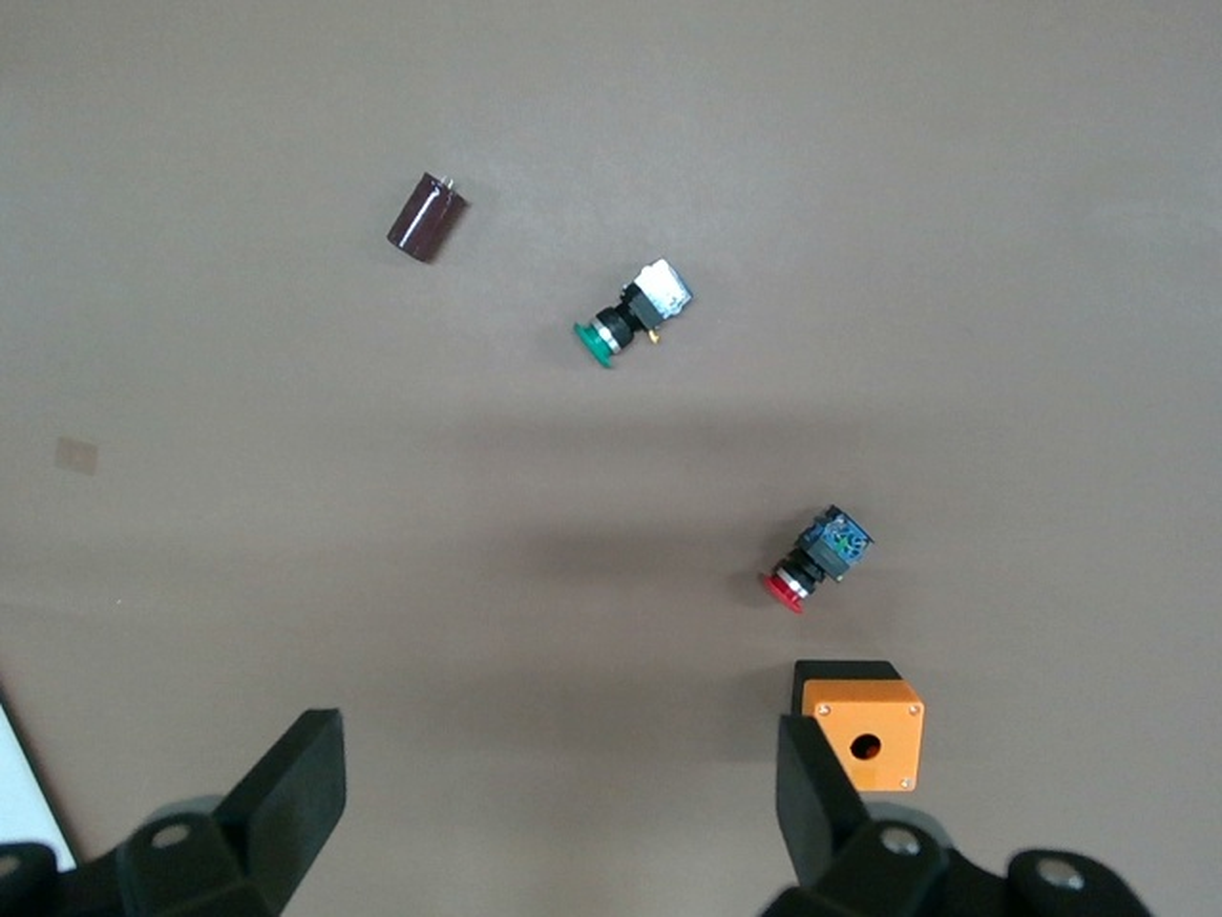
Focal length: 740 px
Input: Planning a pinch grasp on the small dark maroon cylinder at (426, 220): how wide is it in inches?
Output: 1.2
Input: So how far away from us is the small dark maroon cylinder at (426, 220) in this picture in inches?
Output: 18.9
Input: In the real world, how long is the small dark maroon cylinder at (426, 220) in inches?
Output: 2.1
